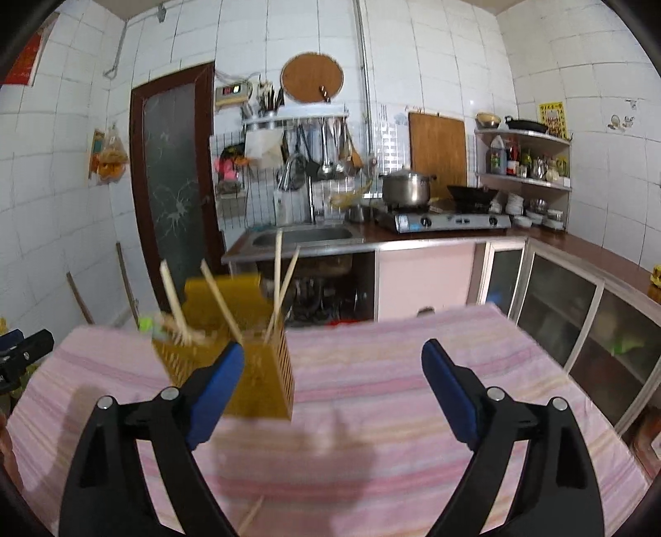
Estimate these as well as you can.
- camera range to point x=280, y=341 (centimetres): 27.8
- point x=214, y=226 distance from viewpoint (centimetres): 145.8
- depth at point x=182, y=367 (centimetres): 24.6
